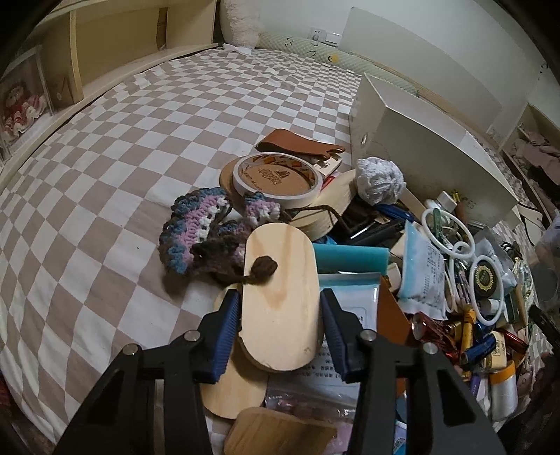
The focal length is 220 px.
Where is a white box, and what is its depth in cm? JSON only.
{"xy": [393, 125], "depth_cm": 19.5}
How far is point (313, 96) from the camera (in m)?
0.44
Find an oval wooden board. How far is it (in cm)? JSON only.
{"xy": [240, 389], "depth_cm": 9.6}
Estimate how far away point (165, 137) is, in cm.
23.5
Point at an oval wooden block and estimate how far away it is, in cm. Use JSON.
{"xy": [280, 334], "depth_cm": 9.8}
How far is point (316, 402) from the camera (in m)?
0.10
